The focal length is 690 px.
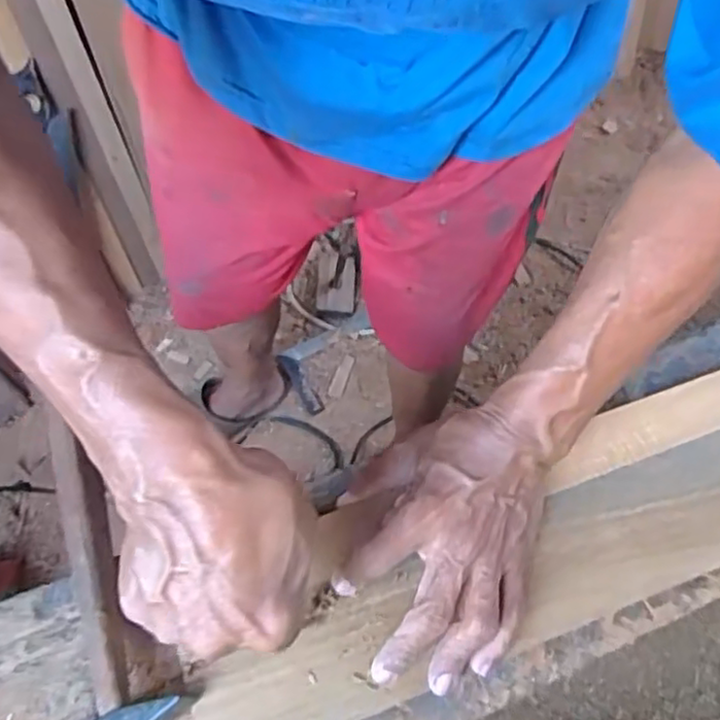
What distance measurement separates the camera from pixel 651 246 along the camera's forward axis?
0.38 meters

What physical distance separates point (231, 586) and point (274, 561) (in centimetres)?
2.2

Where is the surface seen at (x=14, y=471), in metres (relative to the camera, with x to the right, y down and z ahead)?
(-0.530, 0.173, 1.078)

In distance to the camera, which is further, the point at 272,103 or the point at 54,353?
the point at 272,103

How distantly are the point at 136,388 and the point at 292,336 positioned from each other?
0.94 m

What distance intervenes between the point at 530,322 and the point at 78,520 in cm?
96.4

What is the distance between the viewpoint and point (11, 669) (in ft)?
1.43

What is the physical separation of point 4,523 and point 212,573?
86.8 cm

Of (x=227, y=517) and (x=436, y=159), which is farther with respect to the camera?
(x=436, y=159)

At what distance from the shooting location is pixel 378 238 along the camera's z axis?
2.206ft

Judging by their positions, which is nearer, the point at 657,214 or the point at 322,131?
the point at 657,214

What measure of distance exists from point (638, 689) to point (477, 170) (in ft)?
2.29

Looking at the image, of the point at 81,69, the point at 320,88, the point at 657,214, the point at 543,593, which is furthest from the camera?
the point at 81,69

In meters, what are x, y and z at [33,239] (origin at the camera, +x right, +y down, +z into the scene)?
(-0.141, -0.052, 0.305)

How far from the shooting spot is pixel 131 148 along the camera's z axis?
106.8 cm

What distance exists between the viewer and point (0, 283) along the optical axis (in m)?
0.30

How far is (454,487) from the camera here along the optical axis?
394mm

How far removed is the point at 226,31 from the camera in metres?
0.50

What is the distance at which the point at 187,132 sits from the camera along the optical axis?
0.60 metres

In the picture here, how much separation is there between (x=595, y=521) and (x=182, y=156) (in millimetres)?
456

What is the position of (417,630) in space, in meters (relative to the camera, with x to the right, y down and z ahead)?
(0.033, 0.151, 0.379)

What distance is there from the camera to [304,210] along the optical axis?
25.11 inches

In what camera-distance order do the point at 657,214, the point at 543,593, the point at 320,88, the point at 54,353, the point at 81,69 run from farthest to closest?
the point at 81,69 > the point at 320,88 > the point at 543,593 > the point at 657,214 > the point at 54,353
